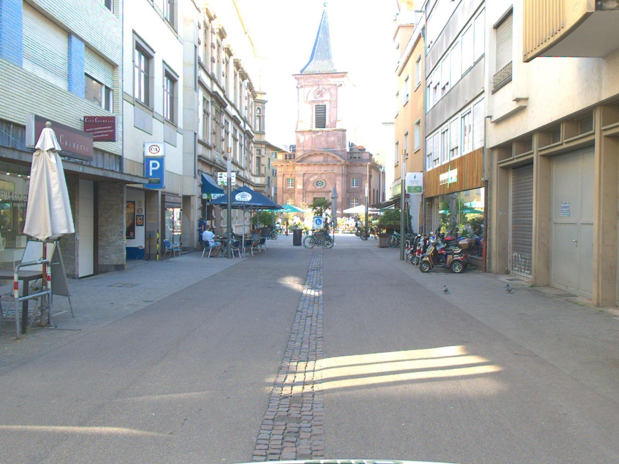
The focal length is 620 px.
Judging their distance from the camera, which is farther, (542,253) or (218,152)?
(218,152)

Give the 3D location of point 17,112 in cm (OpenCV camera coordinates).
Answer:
(-578, -226, 1250)

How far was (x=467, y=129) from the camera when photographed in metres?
22.3

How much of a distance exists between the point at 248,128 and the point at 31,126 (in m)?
40.7

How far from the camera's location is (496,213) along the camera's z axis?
745 inches

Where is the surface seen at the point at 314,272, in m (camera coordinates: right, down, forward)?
(0.18, 1.25, 20.27)

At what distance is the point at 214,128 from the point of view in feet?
116

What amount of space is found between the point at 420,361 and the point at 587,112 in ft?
26.0

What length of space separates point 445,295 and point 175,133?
53.1 feet

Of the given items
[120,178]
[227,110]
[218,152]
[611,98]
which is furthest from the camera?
[227,110]

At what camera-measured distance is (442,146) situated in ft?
88.8

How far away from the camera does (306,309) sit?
11.9m

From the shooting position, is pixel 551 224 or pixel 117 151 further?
pixel 117 151

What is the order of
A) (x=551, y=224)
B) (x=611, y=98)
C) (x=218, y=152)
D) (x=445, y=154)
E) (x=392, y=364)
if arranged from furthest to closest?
1. (x=218, y=152)
2. (x=445, y=154)
3. (x=551, y=224)
4. (x=611, y=98)
5. (x=392, y=364)

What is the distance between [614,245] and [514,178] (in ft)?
23.8

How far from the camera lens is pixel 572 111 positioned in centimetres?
1284

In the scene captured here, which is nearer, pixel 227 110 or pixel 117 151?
pixel 117 151

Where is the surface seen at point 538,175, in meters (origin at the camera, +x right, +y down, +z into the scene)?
(5.65, -1.33, 15.32)

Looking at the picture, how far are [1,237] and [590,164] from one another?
41.2ft

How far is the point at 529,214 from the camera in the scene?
17387 millimetres

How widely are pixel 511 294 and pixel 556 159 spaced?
3597 mm

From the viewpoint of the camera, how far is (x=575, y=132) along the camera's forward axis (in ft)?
44.3

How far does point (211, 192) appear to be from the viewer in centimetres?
3208
